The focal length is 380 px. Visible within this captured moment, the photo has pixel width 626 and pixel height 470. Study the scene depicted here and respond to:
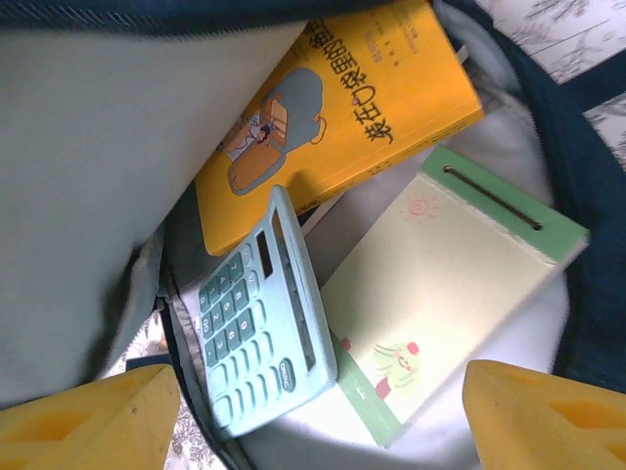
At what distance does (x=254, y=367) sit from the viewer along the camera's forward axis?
233 millimetres

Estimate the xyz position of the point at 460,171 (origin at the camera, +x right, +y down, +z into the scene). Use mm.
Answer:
(79, -34, 209)

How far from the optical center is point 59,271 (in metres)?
0.185

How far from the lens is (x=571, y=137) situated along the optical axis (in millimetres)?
203

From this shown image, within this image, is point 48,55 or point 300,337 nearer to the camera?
point 48,55

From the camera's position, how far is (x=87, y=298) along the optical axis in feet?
0.688

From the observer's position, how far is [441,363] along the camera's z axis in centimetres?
18.7

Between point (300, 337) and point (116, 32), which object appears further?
point (300, 337)

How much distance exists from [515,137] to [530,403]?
211 mm

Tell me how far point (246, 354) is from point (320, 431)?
71 millimetres

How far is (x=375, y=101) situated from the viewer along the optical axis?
0.237m

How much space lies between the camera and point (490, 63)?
23.0 centimetres

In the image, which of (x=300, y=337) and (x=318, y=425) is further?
(x=318, y=425)

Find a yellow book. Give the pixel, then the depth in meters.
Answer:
(343, 108), 0.247 meters

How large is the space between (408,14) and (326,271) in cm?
17.1

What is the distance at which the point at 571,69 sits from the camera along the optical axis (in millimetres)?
234

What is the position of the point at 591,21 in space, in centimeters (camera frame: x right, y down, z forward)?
(17.2, -13.3, 23.6)

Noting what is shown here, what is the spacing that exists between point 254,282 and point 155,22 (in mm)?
154
